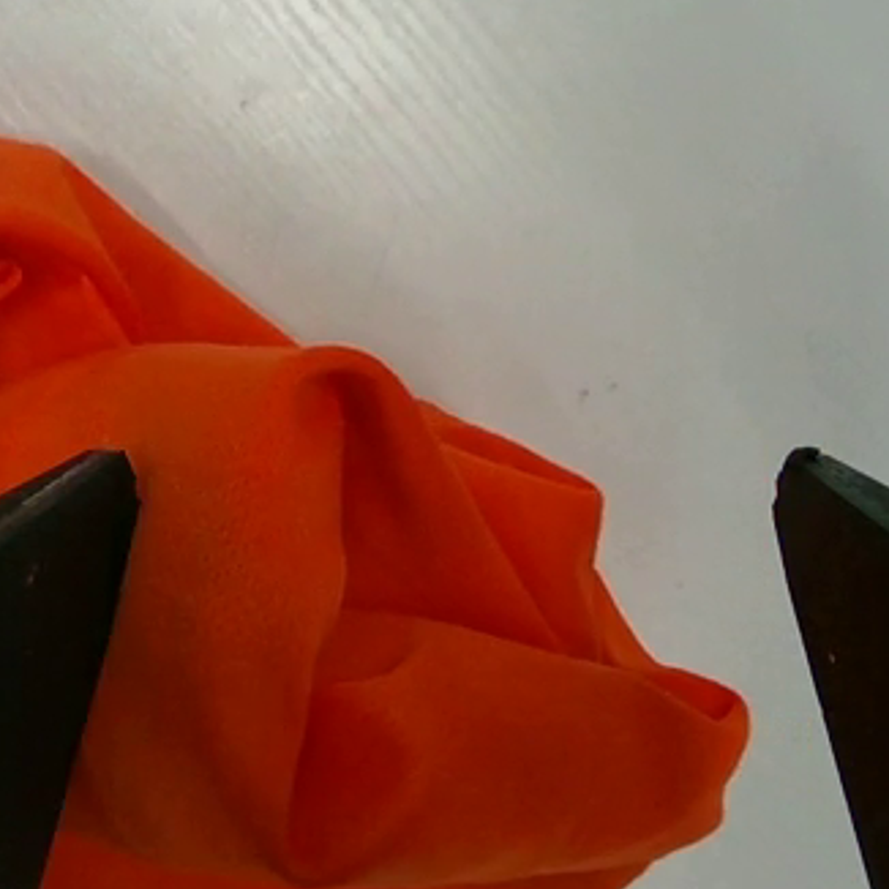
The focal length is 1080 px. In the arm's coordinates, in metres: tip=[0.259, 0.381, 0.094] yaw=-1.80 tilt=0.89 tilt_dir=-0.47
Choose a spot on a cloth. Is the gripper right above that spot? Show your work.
Cloth: pixel (388, 745)
Spot straight below the gripper: (428, 465)
Gap right in the image ≈ -0.007 m
Gap up in the image ≈ -0.040 m
Image right, in the arm's axes = (cos(yaw), sin(yaw)) = (cos(-1.80), sin(-1.80)) = (-0.227, -0.974)
Image up, in the arm's axes = (-sin(yaw), cos(yaw)) = (0.974, -0.227)
Move = gap right × image right + gap up × image up = -0.007 × (-0.227, -0.974) + (-0.040) × (0.974, -0.227) = (-0.037, 0.016) m
Goal = tip + move = (0.259, 0.381) + (-0.037, 0.016) = (0.222, 0.397) m
Distance to move = √((-0.037)² + 0.016²) = 0.040 m
Lined up (within 0.02 m)? 0.040 ≥ 0.02, so no
